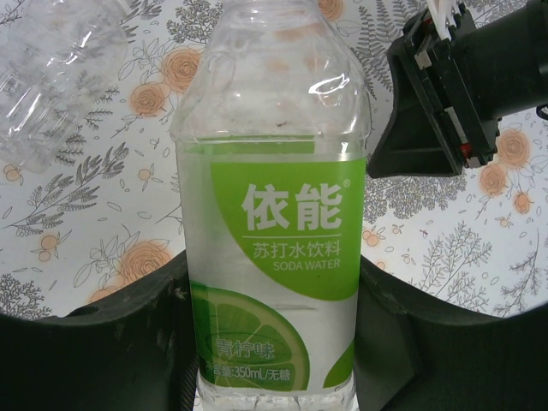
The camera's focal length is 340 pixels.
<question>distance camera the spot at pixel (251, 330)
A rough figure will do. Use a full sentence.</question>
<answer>The camera is separated from the spot at pixel (251, 330) by 10 cm.</answer>
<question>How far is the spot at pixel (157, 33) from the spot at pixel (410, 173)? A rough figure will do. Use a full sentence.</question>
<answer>The spot at pixel (157, 33) and the spot at pixel (410, 173) sit about 25 cm from each other.</answer>
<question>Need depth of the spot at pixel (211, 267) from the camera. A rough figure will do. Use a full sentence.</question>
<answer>The range from the camera to the spot at pixel (211, 267) is 9 cm.</answer>
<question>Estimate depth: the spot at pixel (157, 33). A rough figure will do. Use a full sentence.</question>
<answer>Along the camera's viewing axis, the spot at pixel (157, 33) is 29 cm out.</answer>
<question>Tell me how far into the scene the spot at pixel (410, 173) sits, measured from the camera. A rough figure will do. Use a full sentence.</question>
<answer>The spot at pixel (410, 173) appears at a camera distance of 27 cm.</answer>
